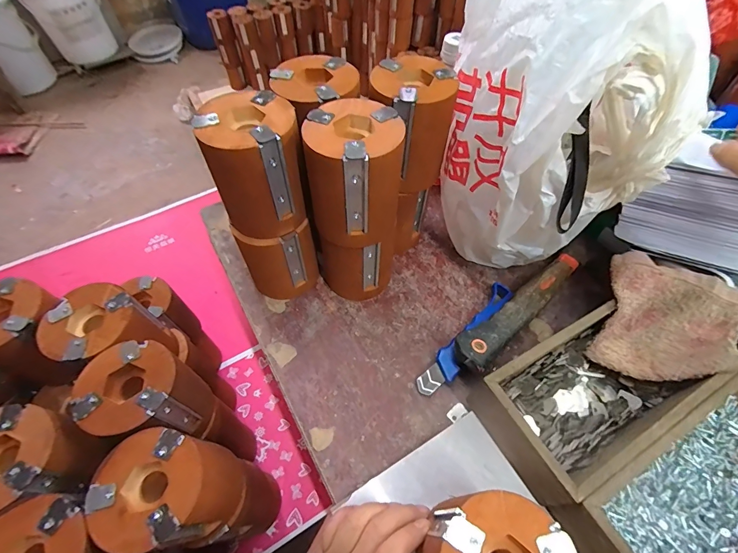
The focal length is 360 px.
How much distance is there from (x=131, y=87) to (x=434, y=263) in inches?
96.81

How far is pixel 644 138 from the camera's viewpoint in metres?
0.251

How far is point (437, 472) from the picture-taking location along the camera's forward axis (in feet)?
1.026

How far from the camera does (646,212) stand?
0.368 metres

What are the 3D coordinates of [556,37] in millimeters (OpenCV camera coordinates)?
(123, -157, 238)

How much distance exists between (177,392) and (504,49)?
0.385 metres

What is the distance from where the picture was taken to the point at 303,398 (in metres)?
0.357

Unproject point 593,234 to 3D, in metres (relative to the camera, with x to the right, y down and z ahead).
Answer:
(0.284, -0.053, 0.457)

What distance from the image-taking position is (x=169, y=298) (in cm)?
45.6

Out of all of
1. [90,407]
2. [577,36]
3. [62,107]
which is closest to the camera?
[577,36]

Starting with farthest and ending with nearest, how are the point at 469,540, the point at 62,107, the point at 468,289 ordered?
the point at 62,107 → the point at 468,289 → the point at 469,540

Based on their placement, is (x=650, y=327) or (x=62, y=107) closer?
(x=650, y=327)

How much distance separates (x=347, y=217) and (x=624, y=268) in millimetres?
274

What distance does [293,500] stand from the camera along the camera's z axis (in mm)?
510

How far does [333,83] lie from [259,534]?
1.828 feet

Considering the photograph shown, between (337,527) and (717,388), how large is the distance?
0.325 m

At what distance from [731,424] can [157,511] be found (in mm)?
487

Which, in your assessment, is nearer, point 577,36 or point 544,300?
point 577,36

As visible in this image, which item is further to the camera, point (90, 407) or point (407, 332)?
point (407, 332)

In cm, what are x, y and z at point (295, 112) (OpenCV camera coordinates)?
(-5.9, -13.3, 29.3)

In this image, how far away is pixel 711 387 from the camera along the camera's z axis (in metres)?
0.296

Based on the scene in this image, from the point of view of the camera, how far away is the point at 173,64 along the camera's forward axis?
2.321 m

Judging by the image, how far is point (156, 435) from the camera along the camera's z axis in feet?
0.910
